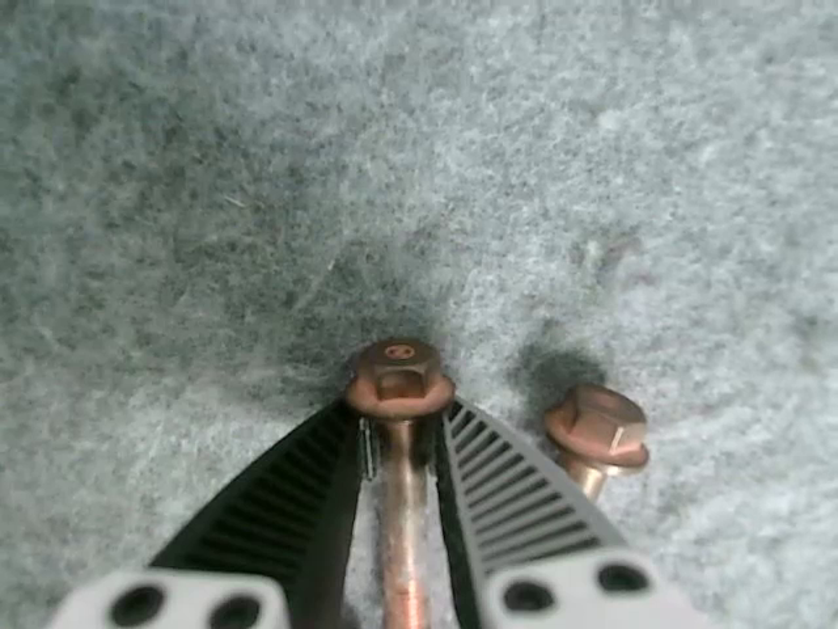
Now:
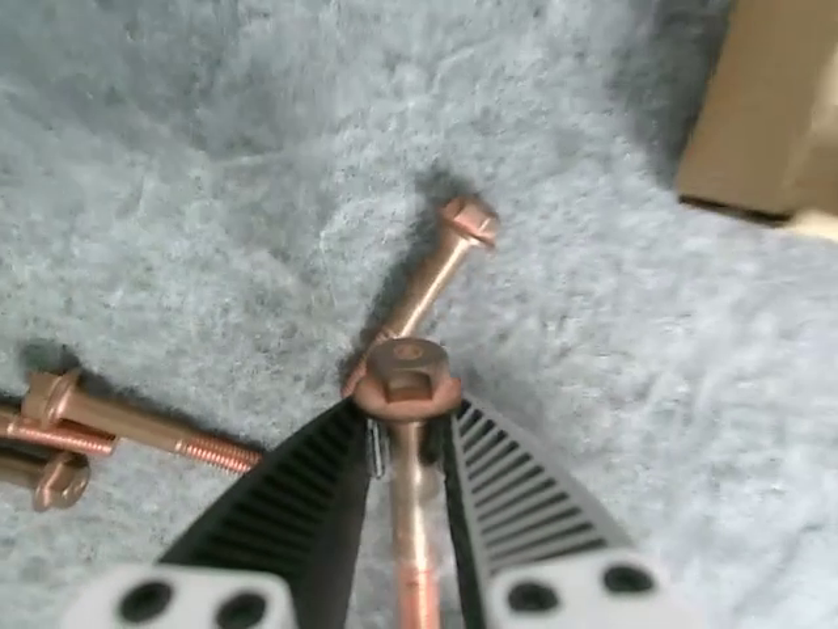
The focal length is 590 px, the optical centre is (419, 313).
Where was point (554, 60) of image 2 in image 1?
out of view
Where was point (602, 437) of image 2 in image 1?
out of view
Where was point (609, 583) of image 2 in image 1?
on the gripper
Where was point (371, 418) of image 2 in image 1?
on the gripper
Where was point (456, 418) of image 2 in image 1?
on the gripper
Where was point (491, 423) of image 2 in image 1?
on the gripper
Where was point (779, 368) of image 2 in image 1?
out of view
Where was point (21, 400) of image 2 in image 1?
out of view
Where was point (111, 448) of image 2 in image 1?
out of view
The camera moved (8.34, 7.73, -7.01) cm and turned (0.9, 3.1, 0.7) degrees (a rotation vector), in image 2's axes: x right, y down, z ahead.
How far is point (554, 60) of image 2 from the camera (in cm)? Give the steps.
Match in image 1: out of view, so can't triangulate
Depth ≈ 16.6 cm
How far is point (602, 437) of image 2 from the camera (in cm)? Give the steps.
Match in image 1: out of view, so can't triangulate
Depth ≈ 20.3 cm
